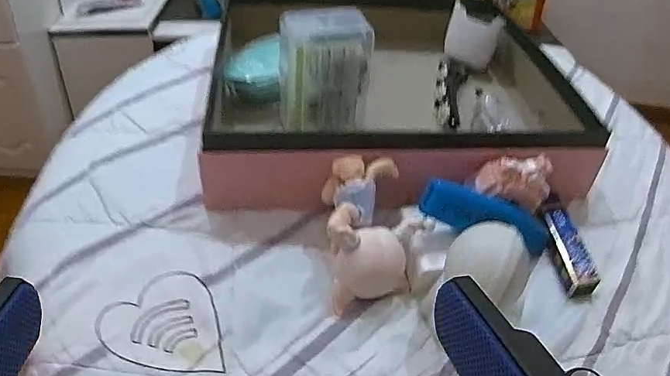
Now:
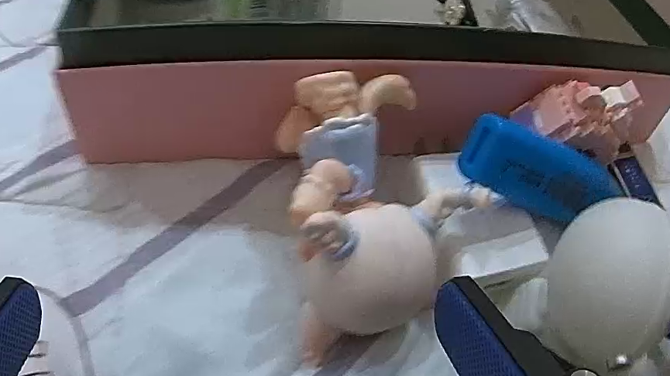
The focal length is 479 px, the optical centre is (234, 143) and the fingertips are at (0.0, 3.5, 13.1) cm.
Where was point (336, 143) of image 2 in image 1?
[352, 195]
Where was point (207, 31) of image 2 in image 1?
[284, 135]
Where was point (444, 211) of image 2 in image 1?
[410, 231]
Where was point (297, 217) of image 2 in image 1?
[330, 230]
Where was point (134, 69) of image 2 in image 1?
[238, 154]
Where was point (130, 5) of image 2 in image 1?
[226, 110]
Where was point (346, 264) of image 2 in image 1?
[354, 255]
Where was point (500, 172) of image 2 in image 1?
[441, 210]
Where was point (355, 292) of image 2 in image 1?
[359, 269]
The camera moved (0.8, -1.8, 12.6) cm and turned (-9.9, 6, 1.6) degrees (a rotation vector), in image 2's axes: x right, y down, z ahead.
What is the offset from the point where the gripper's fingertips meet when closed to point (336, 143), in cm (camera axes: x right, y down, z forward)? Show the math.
Match in image 1: (352, 195)
Lens distortion: too large to triangulate
Depth by eye ≈ 12.9 cm
Right of the camera = (x − centre x) × depth / focal length = (336 − 234) × 12.9 / 479 = 2.7 cm
Down from the camera = (y − centre y) × depth / focal length = (143 − 143) × 12.9 / 479 = 0.0 cm
From the fingertips = (right, down, depth) − fingertips = (2.7, 0.0, 12.9) − (0.0, 3.5, 13.1) = (2.7, -3.5, -0.2) cm
Would closing now pinch that exact spot? no
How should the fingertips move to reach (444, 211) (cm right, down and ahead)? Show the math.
Match in image 1: (410, 231)
Lens distortion: significant, but it mostly cancels in the depth
Corrected for the turn = (410, 231) rotated by (9.9, -6, -1.6) degrees = (354, 142)
Shift in x = 354 − 444 = -90 px
Pixels from centre = 354 − 234 = 120 px
Depth = (focal length × move right − pixels from centre × move ahead) / shift = (479 × 0.8 − 120 × 12.6) / (-90) = (383.2 − 1512) / (-90) = -1128.8 / (-90) = 12.5 cm
Right of the camera ≈ 6.0 cm
Down from the camera ≈ 1.9 cm
From the fingertips = (right, down, depth) − fingertips = (6.0, 1.9, 12.5) − (0.0, 3.5, 13.1) = (6.0, -1.6, -0.6) cm
Would closing now pinch that exact spot? no
